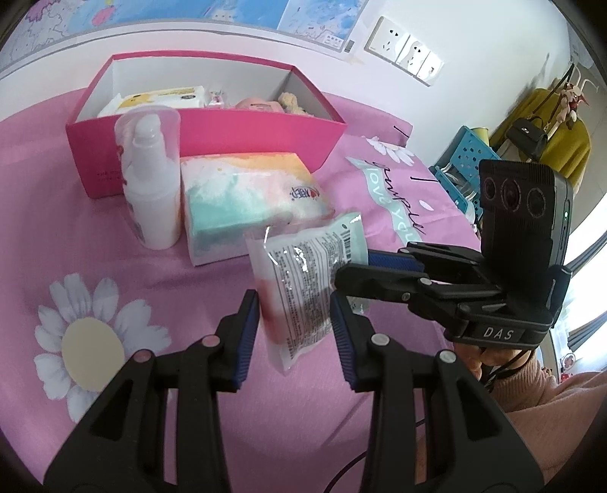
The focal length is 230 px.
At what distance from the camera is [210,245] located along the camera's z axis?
16.2cm

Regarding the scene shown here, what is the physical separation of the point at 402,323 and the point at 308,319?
16.4 cm

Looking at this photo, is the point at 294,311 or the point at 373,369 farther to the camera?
the point at 294,311

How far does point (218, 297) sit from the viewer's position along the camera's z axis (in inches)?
6.90

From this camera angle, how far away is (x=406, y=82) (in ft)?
1.350

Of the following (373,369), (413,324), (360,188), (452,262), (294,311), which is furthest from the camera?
(360,188)

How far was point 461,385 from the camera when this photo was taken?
49 millimetres

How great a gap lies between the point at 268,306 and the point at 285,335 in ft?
0.064

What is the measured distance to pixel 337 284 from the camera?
12.1cm

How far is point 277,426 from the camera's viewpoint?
0.431 feet

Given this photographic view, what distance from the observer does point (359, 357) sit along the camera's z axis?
71 mm

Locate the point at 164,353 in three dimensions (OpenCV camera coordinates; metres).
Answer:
(-0.095, 0.084, 0.136)

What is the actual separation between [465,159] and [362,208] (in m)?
0.695

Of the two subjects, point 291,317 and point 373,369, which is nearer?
point 373,369

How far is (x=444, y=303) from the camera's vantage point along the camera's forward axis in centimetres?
9.3

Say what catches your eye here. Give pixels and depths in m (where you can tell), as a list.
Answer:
- pink box (213, 133): 0.178 m
- clear plastic packet (304, 281)
- blue crate (467, 159): 0.651 m
- pastel tissue pack (247, 201): 0.168 m
- white pump bottle (152, 182): 0.123 m

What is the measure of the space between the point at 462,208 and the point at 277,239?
88.0cm

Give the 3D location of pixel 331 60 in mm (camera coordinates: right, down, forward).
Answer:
(67, -324, 331)
